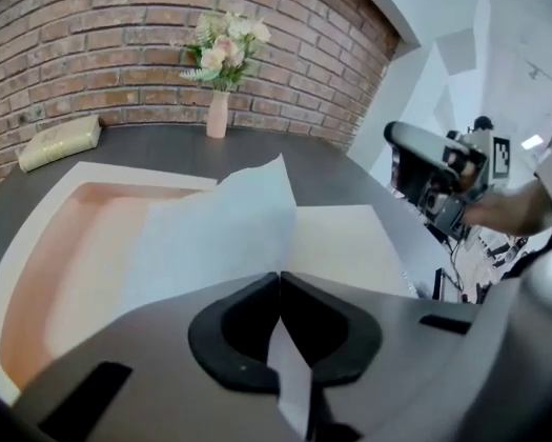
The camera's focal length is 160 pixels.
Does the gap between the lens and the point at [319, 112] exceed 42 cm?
Yes.
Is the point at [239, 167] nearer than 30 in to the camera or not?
Yes.
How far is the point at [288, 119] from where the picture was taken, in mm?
575 mm.
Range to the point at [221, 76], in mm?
263 mm.
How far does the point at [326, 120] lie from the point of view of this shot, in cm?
64.7 cm.
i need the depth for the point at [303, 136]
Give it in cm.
64.3 cm.
